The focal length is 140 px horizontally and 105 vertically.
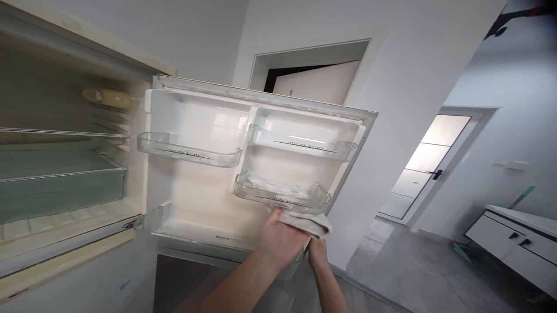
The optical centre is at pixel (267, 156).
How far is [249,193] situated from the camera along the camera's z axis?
261 mm

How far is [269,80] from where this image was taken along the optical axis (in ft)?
4.542

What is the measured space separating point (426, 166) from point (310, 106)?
2.829 meters

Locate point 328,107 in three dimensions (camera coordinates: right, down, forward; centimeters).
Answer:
(12.9, -13.7, 28.4)

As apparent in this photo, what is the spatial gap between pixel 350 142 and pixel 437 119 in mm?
2645

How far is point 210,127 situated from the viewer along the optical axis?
13.65 inches

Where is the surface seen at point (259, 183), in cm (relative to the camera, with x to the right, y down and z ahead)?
(-2.0, 8.6, 33.4)

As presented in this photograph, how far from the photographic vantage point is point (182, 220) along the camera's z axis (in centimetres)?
41.5

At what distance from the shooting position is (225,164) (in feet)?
0.890

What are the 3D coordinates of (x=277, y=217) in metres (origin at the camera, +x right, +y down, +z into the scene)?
(0.019, 0.157, 0.264)

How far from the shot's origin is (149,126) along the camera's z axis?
0.276 meters

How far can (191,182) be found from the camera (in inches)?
15.15

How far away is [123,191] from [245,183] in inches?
21.46

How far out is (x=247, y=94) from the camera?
11.41 inches

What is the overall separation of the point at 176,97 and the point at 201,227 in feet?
1.559

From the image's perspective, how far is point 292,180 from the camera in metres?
0.356
